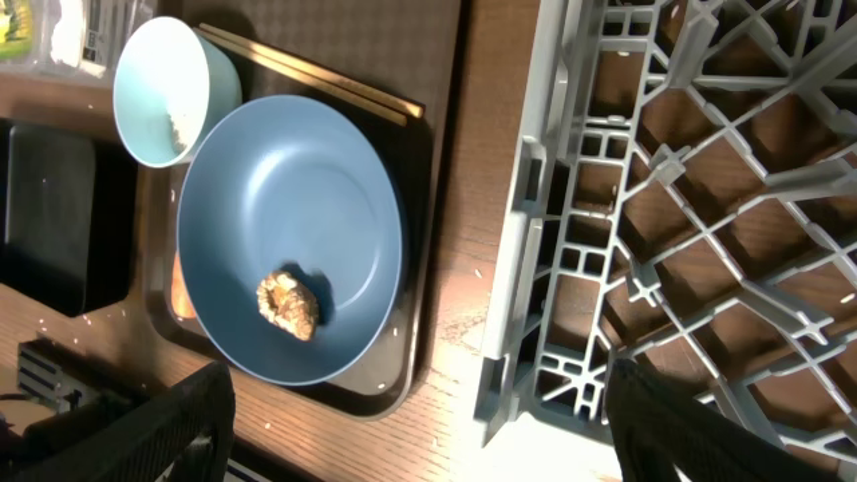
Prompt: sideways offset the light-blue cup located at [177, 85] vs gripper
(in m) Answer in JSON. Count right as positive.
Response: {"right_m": -0.230}

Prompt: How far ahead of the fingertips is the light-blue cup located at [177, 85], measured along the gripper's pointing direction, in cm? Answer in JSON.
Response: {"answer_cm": 34.6}

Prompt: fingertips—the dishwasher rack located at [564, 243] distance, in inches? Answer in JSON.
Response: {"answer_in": 7.2}

